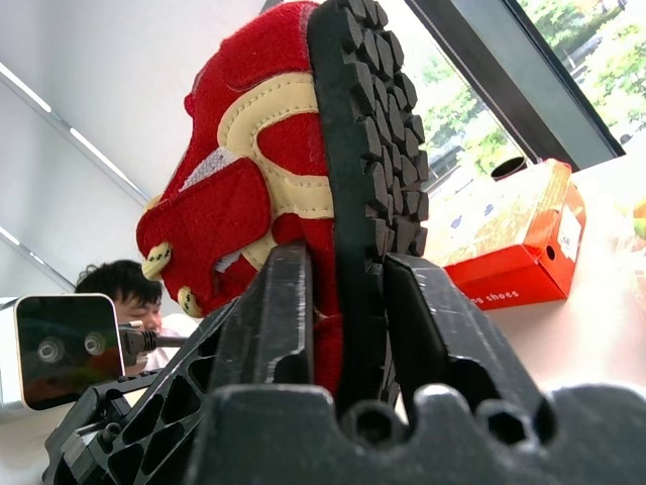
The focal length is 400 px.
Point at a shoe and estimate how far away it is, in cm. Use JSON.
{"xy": [304, 151], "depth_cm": 10.6}
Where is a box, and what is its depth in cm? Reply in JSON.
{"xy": [506, 236], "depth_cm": 43.3}
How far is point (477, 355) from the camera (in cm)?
6.3
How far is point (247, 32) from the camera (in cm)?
10.9
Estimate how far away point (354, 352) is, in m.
0.099
